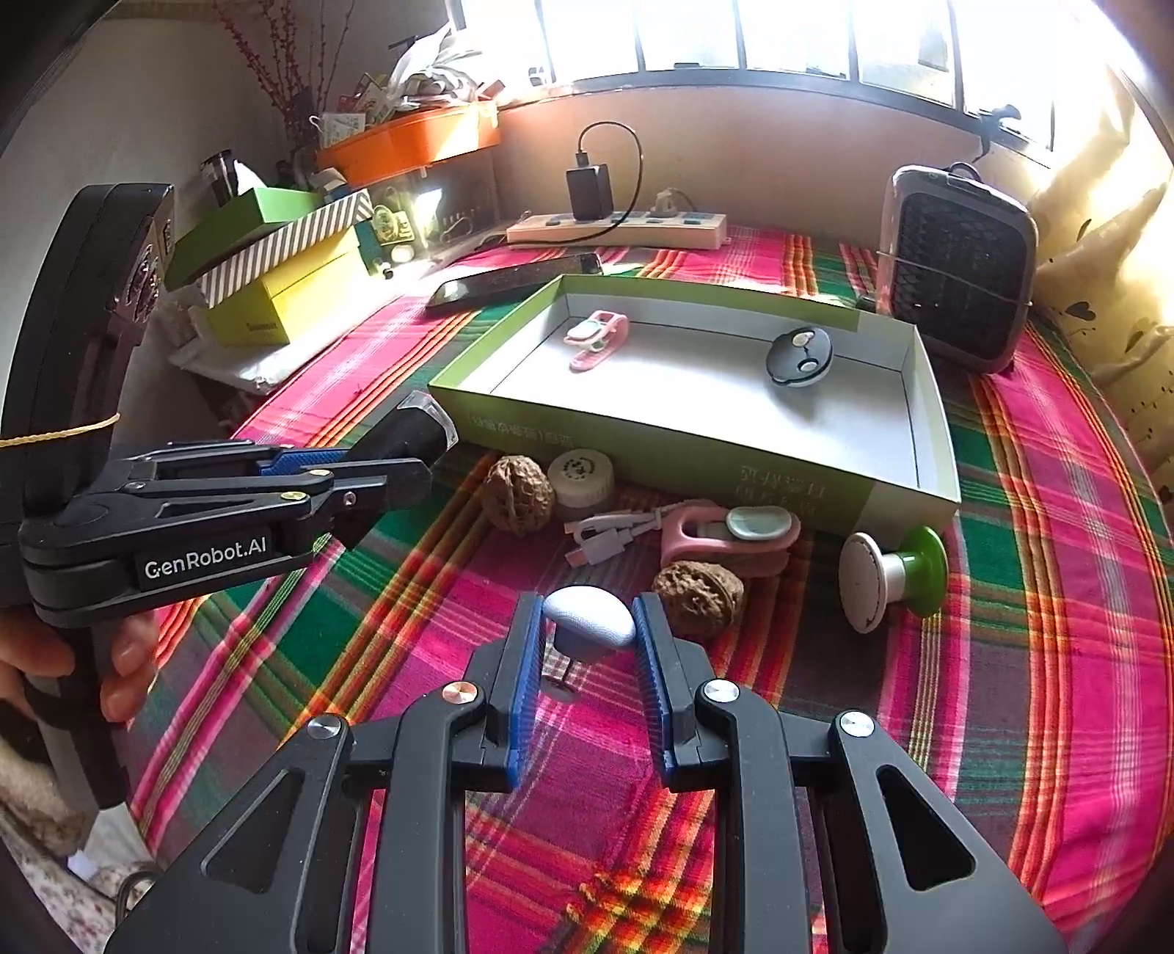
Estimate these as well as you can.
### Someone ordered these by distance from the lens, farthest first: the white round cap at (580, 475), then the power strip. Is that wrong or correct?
Wrong.

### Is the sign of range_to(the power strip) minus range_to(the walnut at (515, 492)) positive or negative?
Positive.

